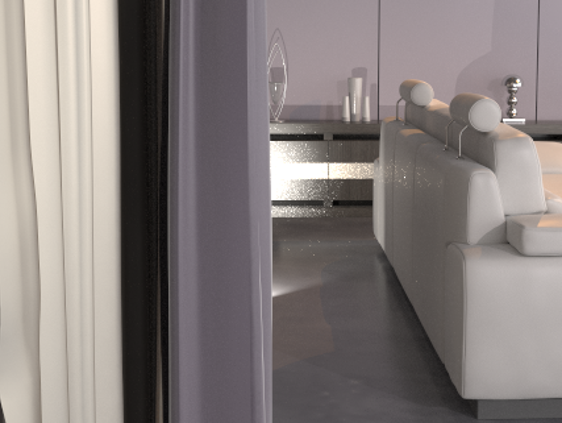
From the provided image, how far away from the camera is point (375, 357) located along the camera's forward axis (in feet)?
12.4

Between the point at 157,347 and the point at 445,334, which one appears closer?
the point at 157,347

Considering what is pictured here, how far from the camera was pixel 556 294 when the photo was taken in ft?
10.0

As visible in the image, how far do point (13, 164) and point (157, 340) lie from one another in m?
1.06

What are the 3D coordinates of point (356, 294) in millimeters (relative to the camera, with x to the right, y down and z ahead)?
(307, 337, 4751)

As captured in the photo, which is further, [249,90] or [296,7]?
[296,7]

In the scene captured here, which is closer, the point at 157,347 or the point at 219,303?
the point at 219,303

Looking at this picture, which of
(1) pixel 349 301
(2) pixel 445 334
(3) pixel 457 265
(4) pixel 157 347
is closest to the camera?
(4) pixel 157 347

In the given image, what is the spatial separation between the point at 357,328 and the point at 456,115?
96 cm

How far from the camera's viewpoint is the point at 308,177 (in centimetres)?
685

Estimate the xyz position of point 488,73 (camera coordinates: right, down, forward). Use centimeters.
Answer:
(130, -86, 718)

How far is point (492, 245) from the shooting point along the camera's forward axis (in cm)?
320

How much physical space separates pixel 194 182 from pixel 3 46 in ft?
1.64

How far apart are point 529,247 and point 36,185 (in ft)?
6.98

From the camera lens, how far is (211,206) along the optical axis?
1.50 m

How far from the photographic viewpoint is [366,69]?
23.6 ft

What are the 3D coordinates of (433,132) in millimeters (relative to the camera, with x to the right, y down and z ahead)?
(595, -308, 4509)

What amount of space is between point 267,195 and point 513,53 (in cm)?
576

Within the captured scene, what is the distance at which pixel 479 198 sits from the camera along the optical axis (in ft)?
10.5

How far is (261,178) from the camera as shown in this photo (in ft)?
5.49

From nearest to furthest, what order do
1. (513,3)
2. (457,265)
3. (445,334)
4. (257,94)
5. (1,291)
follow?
(1,291)
(257,94)
(457,265)
(445,334)
(513,3)

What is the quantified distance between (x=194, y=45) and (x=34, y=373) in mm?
545

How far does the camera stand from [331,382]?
3.51 meters
